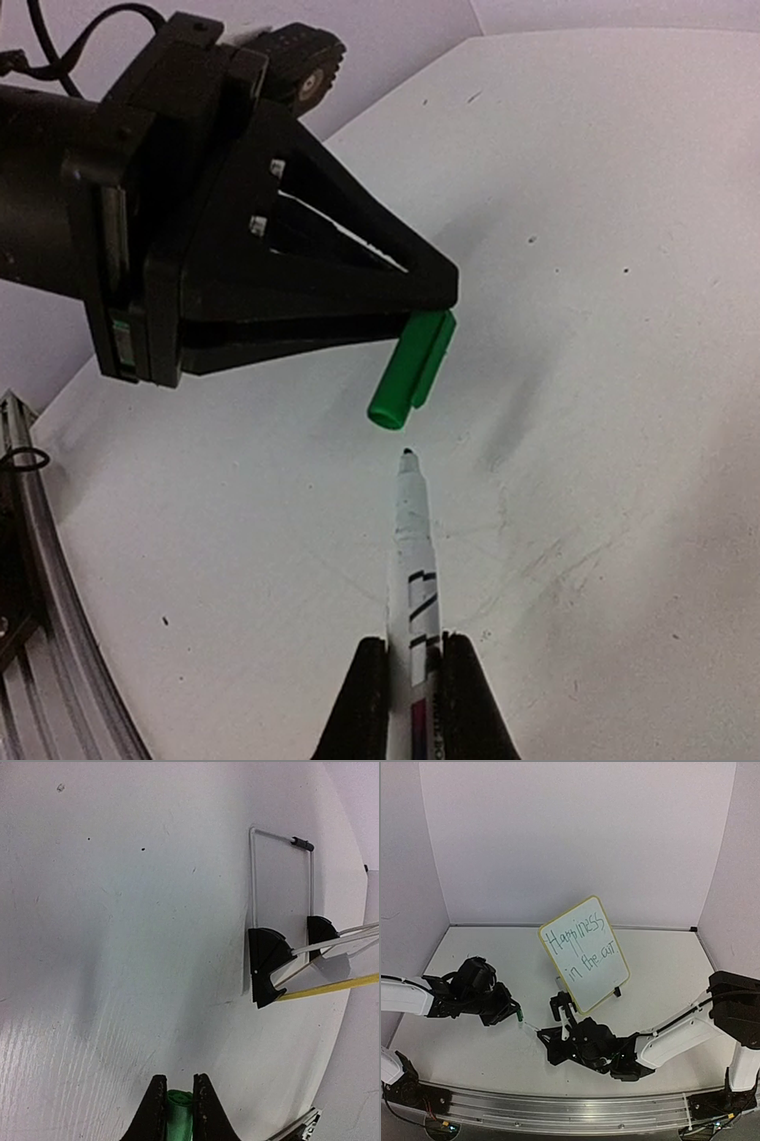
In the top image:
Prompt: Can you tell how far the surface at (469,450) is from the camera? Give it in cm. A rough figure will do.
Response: 23

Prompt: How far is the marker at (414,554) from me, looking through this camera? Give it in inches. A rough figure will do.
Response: 4

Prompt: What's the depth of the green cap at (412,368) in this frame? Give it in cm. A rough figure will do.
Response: 15

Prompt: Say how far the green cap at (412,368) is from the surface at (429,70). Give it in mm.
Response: 576

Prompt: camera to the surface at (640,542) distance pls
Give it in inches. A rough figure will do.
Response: 7

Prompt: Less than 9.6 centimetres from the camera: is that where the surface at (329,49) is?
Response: no

